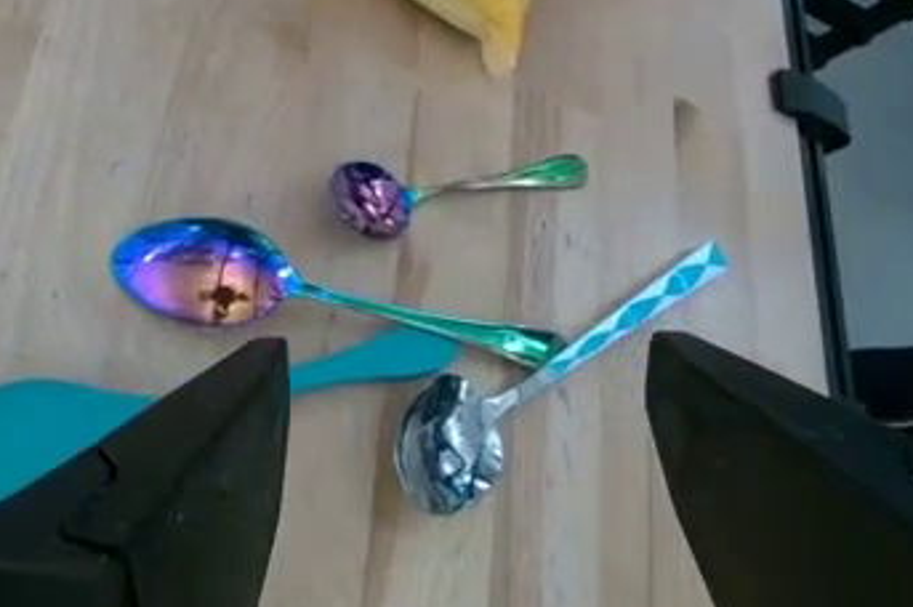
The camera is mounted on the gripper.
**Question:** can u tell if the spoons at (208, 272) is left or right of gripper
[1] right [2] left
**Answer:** [2]

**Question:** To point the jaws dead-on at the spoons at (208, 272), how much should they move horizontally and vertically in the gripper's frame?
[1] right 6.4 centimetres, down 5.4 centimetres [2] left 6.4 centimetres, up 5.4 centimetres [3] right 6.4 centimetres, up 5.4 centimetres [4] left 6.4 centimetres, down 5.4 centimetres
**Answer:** [4]

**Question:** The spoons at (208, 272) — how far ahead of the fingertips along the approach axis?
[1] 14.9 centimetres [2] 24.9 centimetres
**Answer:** [1]

